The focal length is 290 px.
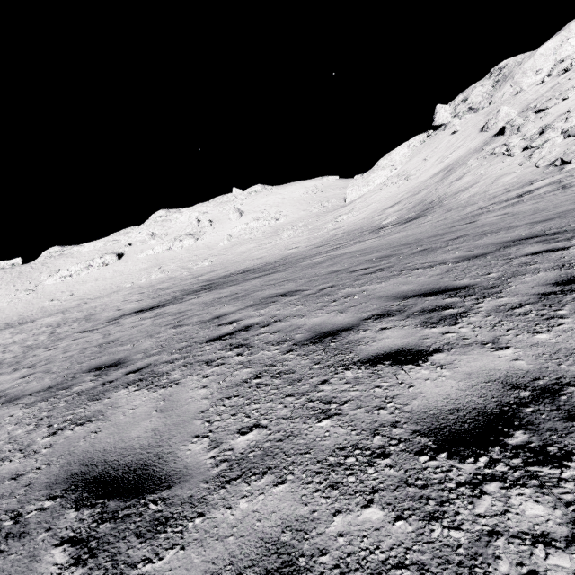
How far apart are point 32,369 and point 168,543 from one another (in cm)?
971

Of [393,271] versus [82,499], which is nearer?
[82,499]

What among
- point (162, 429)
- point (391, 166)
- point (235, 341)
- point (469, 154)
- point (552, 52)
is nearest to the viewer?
point (162, 429)

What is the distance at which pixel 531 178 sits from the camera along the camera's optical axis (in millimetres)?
17672

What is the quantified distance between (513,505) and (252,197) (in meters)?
68.7

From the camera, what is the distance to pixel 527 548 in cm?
101

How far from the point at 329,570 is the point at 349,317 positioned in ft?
10.3

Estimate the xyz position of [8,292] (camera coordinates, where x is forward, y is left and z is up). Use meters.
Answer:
(48.84, 47.39, -0.84)

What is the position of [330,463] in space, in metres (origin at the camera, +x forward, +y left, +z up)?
(1.63, -0.24, -1.00)

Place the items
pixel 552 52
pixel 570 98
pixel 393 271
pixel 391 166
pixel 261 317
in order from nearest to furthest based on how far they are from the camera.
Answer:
pixel 261 317, pixel 393 271, pixel 570 98, pixel 552 52, pixel 391 166

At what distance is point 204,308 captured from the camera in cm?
970

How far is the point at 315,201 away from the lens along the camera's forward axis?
5250 cm

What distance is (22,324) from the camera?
34.8 m

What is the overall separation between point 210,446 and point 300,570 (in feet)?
3.70

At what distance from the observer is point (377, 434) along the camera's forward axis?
5.76 feet

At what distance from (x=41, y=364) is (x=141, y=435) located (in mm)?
8937

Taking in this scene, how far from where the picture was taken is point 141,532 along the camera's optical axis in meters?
1.52

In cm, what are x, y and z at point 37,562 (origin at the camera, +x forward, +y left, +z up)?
(150, 131, -144)

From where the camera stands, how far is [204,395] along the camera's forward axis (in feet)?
9.59

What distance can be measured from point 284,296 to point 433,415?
5598mm

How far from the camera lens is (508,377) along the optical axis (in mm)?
1927

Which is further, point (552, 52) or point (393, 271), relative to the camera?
point (552, 52)

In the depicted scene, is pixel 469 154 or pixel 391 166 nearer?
pixel 469 154
